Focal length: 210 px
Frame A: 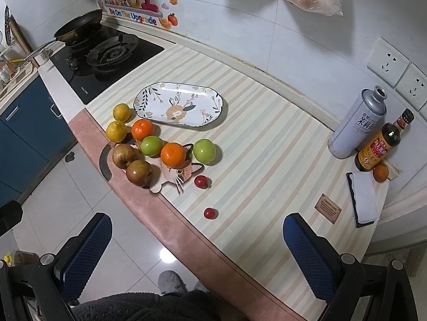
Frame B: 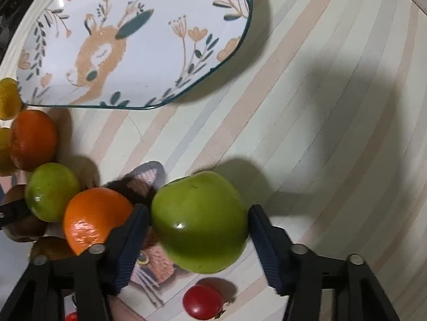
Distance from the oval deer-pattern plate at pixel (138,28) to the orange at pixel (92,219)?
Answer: Approximately 15.6 cm
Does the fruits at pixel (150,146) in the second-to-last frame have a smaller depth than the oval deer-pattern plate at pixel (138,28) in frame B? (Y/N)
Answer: N
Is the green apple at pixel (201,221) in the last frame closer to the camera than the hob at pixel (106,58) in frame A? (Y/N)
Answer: Y
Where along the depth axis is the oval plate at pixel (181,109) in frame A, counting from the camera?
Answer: Approximately 61.8 cm
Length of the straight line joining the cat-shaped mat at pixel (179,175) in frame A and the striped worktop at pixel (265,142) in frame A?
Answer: Approximately 25.2 cm
